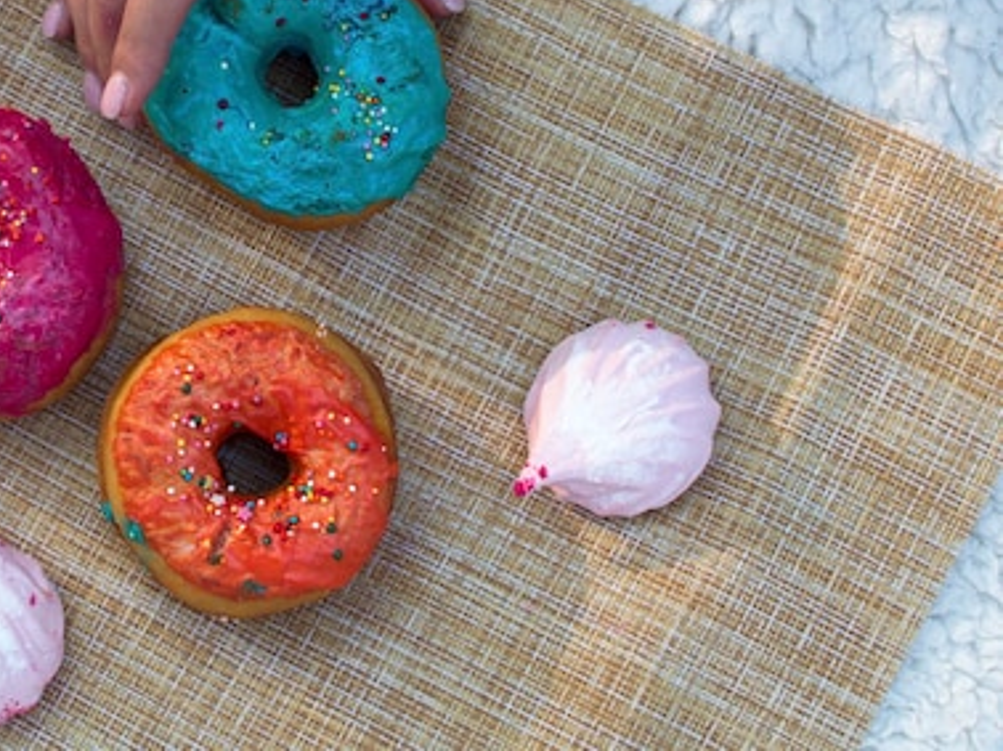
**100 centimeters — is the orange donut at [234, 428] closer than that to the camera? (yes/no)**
yes

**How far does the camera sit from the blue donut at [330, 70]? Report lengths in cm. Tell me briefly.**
It's 76.0 centimeters away.

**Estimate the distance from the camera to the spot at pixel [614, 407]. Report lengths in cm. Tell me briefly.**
It's about 75.5 centimeters away.

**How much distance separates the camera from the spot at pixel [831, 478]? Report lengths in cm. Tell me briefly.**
It's about 77.5 centimeters away.

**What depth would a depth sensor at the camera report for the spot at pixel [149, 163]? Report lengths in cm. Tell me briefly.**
Its depth is about 78.6 centimeters.

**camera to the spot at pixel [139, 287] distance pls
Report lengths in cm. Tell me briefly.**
Looks like 78.4 centimeters.

